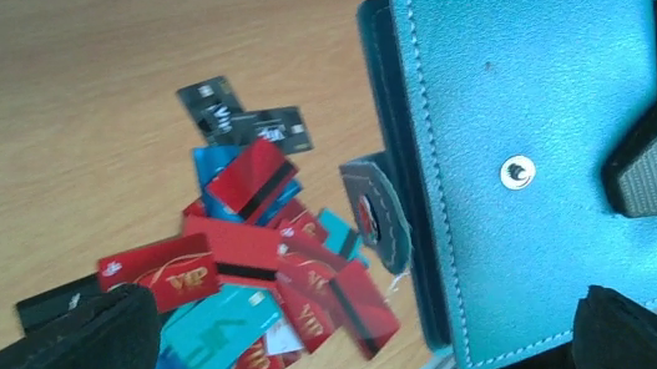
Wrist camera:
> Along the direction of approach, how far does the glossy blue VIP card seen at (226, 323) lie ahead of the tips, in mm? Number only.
224
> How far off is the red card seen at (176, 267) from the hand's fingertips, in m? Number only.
0.351
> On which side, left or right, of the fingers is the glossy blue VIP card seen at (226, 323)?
left
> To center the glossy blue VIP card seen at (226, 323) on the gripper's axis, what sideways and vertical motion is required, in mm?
117 left and 242 down
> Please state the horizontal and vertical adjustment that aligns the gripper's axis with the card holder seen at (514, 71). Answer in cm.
3.7 right and 3.4 up
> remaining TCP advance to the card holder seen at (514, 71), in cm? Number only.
4.8
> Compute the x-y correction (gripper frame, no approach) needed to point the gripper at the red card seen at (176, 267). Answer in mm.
159 left and 199 down
